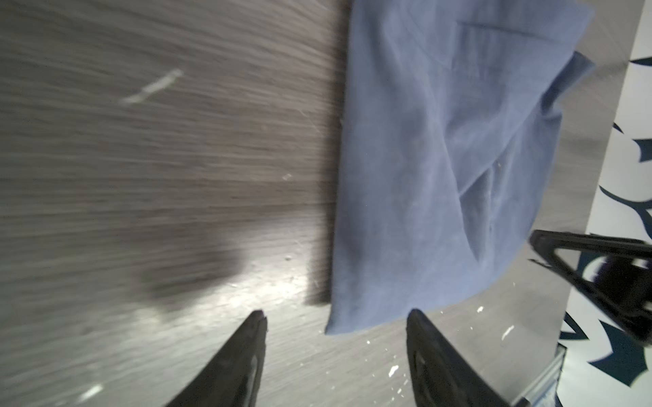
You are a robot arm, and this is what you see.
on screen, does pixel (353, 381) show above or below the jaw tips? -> Below
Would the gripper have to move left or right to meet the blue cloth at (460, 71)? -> Right
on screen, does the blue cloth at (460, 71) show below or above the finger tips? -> Above
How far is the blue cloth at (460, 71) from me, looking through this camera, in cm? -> Around 12.7 centimetres
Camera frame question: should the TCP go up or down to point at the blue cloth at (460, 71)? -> Up
